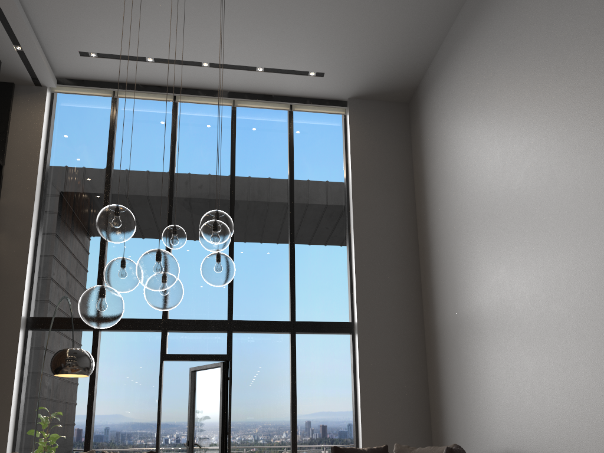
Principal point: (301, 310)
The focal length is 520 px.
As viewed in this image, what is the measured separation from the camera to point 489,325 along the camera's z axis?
539cm

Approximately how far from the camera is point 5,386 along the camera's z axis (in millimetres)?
6207

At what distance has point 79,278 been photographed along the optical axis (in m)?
6.90

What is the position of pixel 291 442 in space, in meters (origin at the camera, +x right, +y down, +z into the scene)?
(-0.13, 1.72, 6.70)

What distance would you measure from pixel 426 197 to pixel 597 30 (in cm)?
339

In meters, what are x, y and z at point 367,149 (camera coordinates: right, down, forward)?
(0.97, -2.39, 7.67)

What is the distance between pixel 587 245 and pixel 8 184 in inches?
266

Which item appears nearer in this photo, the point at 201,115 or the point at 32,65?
the point at 32,65

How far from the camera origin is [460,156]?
242 inches

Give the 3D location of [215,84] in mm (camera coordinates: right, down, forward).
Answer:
(-1250, -3276, 7468)

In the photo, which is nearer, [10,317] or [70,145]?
[10,317]

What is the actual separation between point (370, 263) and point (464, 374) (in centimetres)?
213

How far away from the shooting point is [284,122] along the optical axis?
7.88 metres

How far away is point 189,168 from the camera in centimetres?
748

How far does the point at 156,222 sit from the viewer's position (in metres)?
7.23

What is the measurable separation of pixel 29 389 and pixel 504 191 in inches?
237

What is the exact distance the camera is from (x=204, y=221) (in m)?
3.25

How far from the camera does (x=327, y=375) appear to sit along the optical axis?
7.08 metres

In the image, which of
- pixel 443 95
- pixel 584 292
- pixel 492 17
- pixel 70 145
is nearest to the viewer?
pixel 584 292

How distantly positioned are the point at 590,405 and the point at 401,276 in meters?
3.69

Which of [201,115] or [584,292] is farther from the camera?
[201,115]

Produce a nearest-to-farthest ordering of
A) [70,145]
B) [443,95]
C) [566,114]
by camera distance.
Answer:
1. [566,114]
2. [443,95]
3. [70,145]

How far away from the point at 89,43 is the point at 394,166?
4.43 metres
